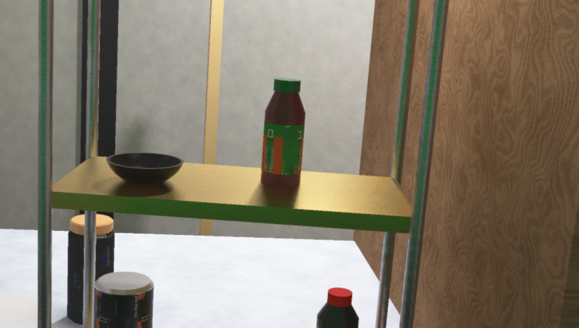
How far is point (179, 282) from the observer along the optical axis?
49.61 inches

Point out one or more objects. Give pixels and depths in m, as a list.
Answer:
- bowl [145, 162]: 0.880 m
- bottle [283, 135]: 0.850 m

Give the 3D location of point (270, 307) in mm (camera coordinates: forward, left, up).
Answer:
(1186, 30, -220)

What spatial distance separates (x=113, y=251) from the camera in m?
1.08

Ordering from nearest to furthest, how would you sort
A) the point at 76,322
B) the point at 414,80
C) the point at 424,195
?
the point at 424,195
the point at 76,322
the point at 414,80

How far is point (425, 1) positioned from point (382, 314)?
463mm

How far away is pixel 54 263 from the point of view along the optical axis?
130.5 centimetres

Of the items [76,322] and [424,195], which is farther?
[76,322]

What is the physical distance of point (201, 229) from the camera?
7.728 feet

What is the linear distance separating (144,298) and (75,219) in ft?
0.85

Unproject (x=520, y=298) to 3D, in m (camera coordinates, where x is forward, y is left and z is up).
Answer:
(0.762, -0.228, -0.133)

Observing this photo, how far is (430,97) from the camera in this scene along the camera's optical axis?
29.46 inches

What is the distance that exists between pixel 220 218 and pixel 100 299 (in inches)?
7.16

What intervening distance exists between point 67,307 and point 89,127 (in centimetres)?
29.0

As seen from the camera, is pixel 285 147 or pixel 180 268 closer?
pixel 285 147

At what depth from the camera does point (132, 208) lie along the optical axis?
2.564ft

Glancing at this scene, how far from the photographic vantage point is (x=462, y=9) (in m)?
0.97

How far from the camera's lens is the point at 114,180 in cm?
84.0
